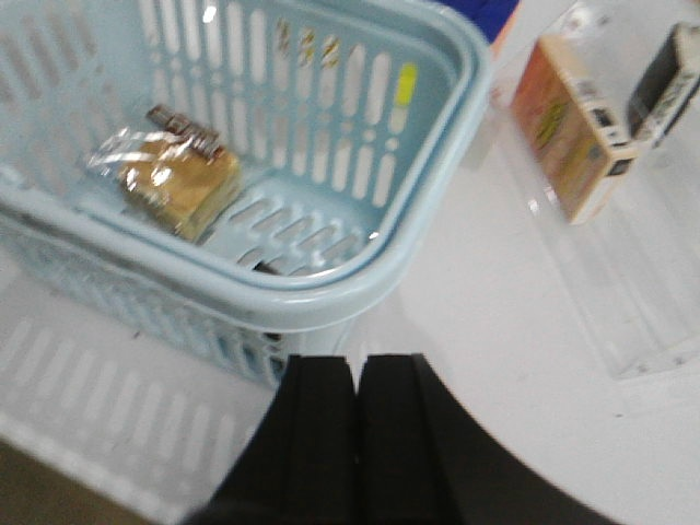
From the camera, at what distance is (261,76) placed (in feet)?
1.34

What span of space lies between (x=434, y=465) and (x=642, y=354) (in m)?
0.40

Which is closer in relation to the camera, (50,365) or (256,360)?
(256,360)

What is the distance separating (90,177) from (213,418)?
0.23 m

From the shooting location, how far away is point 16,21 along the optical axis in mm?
352

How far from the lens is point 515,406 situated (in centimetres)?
38.6

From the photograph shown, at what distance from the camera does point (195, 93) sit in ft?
1.47

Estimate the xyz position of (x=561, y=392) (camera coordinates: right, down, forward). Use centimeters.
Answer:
(15.7, 10.3, 39.5)

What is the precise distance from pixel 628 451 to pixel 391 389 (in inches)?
13.67

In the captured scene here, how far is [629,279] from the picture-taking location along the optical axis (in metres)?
0.46

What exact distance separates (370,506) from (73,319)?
39.1 centimetres

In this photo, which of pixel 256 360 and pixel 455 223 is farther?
pixel 455 223

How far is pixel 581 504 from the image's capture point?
6.9cm

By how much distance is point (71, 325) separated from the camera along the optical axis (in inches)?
15.83

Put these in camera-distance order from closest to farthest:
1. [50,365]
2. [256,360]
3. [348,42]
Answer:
[256,360] < [348,42] < [50,365]

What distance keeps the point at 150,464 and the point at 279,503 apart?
32.0 cm

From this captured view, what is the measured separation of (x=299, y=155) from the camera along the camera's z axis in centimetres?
44.8

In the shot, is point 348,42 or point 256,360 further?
point 348,42

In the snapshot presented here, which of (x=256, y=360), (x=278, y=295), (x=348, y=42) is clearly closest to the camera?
(x=278, y=295)

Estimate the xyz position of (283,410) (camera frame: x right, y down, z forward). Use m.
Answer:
(-0.011, 0.028, 0.093)

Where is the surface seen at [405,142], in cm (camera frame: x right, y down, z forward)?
(4.2, -7.7, 38.9)

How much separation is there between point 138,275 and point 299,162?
0.24 metres

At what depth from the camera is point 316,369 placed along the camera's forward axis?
10.7 centimetres
